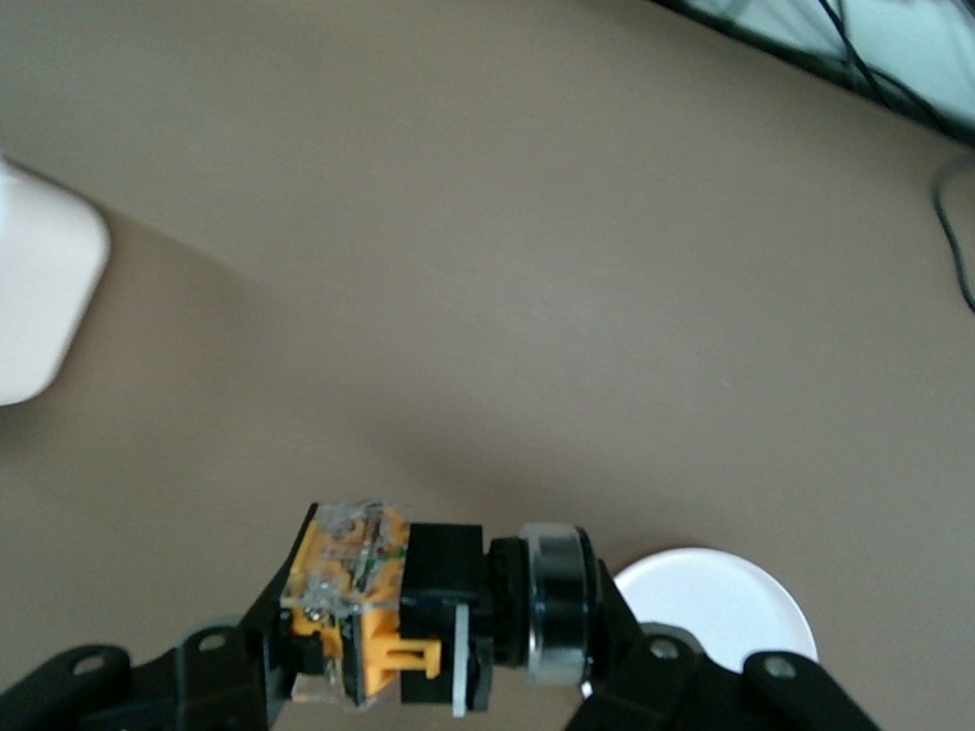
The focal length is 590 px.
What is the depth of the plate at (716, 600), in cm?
46.0
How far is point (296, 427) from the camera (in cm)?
51.8
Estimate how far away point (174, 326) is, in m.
0.530
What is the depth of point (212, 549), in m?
0.522
